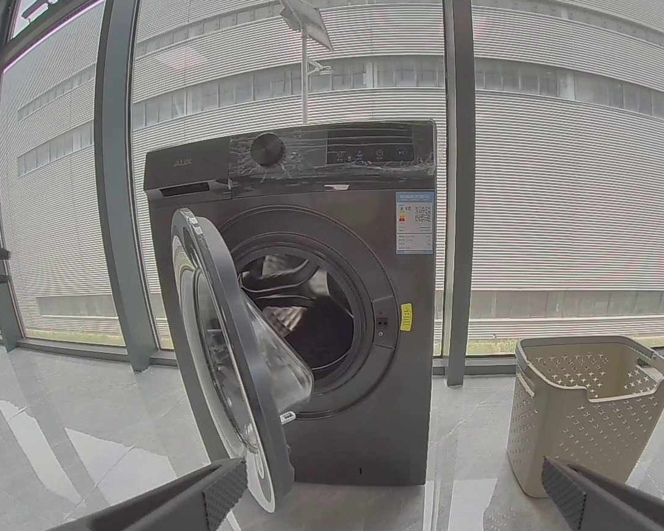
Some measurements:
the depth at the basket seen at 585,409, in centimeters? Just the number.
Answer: 46.7
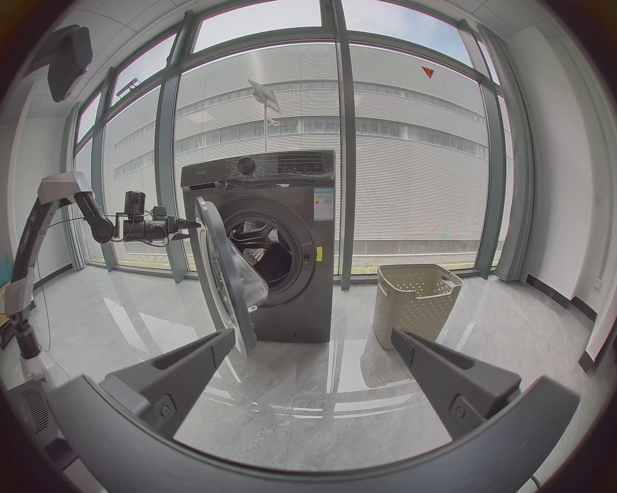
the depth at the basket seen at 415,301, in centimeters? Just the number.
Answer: 57.5
